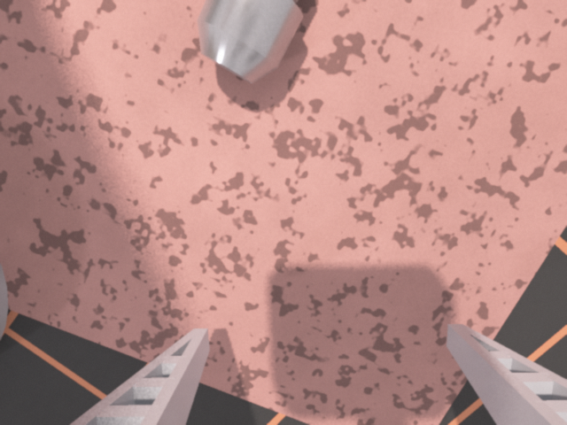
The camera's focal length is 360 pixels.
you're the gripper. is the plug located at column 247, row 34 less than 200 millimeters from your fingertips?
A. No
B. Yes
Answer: B
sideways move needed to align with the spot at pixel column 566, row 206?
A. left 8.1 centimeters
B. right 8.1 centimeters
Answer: B
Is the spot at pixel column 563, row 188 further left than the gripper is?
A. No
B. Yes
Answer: A
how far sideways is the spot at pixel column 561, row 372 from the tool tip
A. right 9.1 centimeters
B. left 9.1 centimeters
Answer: A
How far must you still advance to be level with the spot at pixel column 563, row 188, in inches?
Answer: 0.6 inches
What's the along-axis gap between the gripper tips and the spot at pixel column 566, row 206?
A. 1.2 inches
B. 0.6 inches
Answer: B
